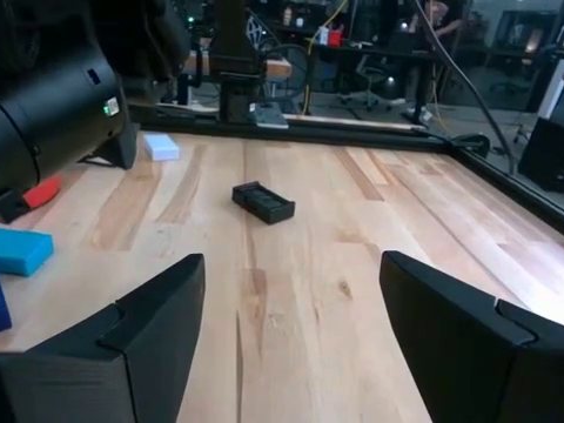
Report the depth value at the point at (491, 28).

3.733 metres

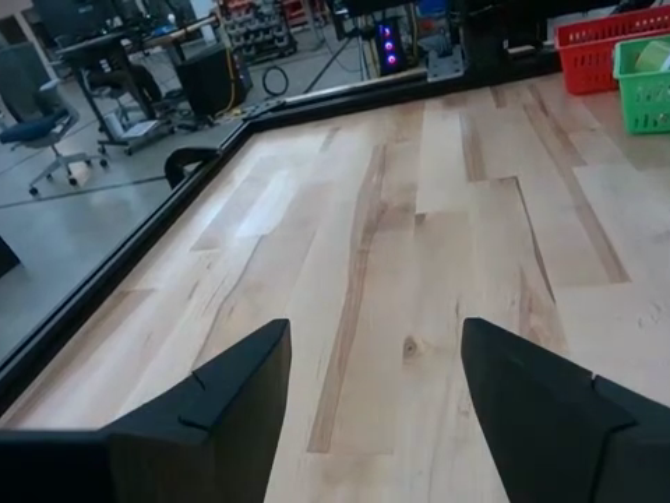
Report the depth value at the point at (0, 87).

3.364 metres

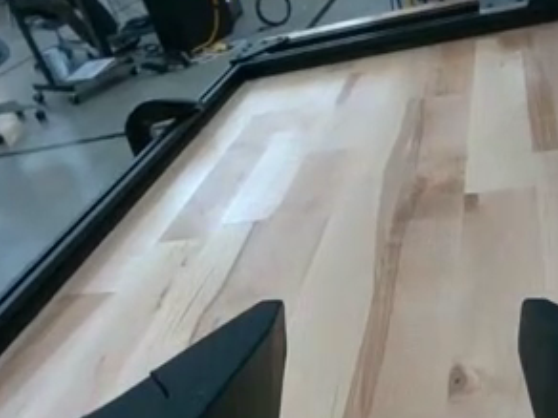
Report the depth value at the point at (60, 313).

0.412 metres

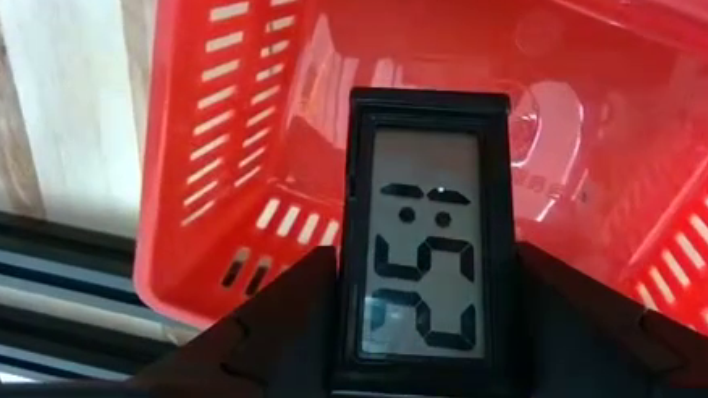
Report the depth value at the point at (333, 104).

0.165 metres

